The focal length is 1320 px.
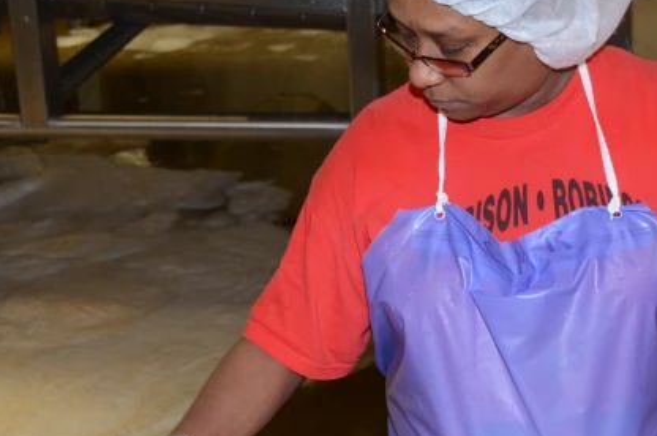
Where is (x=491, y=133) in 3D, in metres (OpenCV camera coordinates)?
(0.16, -0.08, 1.26)

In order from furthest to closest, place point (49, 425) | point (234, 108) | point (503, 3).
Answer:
1. point (234, 108)
2. point (49, 425)
3. point (503, 3)

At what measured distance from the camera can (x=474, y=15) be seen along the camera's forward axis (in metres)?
1.19

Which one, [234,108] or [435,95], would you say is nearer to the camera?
[435,95]

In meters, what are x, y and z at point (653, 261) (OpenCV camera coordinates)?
(0.30, 0.04, 1.20)

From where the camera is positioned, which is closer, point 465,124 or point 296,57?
point 465,124

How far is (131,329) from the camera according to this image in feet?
9.90

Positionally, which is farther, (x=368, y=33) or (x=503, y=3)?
(x=368, y=33)

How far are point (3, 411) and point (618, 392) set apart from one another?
1.80m

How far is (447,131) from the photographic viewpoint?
1.28m

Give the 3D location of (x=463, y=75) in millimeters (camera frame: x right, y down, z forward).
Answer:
(123, -130, 1188)

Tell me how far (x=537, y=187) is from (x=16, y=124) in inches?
76.0

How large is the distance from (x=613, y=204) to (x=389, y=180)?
0.21 meters

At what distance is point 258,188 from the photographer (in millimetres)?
3787

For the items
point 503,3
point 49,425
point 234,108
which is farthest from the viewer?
point 234,108

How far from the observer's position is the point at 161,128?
296cm

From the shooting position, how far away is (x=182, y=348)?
9.58ft

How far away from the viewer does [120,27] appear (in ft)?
11.4

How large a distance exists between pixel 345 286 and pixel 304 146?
2.89 meters

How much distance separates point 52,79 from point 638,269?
79.2 inches

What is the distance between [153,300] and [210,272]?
19 cm

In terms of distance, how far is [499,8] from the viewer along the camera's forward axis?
1.18 m

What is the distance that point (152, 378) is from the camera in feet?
9.23
